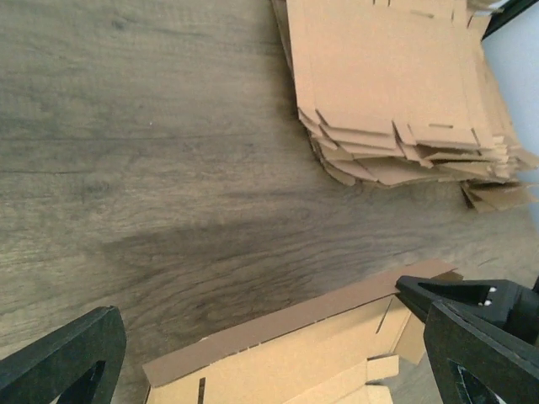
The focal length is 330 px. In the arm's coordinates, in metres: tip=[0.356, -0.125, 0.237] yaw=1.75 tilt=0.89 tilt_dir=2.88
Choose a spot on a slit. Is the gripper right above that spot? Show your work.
Slit: pixel (200, 391)
Where the gripper would land: (153, 325)
Offset right in the image ≈ 0.024 m
Offset up in the image ≈ -0.043 m
Image right, in the arm's axes = (cos(yaw), sin(yaw)) = (cos(1.75), sin(1.75)) = (-0.178, 0.984)
Image up, in the arm's axes = (-sin(yaw), cos(yaw)) = (-0.984, -0.178)
Move = offset right × image right + offset up × image up = 0.024 × (-0.178, 0.984) + (-0.043) × (-0.984, -0.178) = (0.038, 0.031) m
New position = tip + move = (0.356, -0.125) + (0.038, 0.031) = (0.394, -0.094) m
Distance to move = √(0.038² + 0.031²) = 0.049 m
Lined up (within 0.02 m)? 0.049 ≥ 0.02, so no
